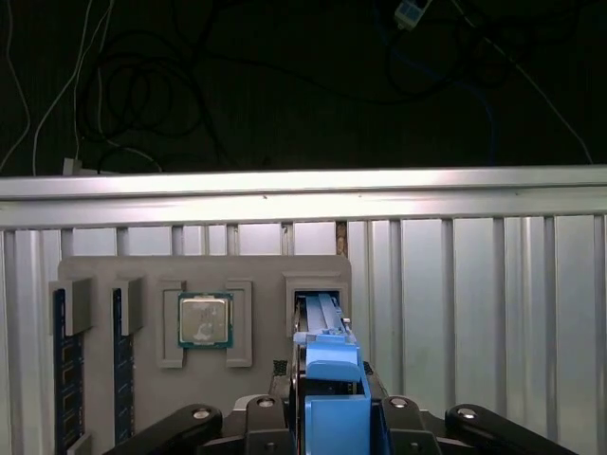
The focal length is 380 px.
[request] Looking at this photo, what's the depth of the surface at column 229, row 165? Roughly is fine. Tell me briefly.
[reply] Maybe 110 centimetres.
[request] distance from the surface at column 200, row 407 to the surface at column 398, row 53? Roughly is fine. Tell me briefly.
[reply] Roughly 120 centimetres.
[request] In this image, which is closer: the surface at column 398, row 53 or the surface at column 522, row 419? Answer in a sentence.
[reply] I'd say the surface at column 522, row 419.
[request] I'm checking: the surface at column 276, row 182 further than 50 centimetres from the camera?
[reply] Nope.
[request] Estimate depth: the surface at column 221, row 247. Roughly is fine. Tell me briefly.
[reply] Approximately 27 centimetres.
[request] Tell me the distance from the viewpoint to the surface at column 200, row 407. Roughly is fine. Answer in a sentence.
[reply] I'd say 11 centimetres.
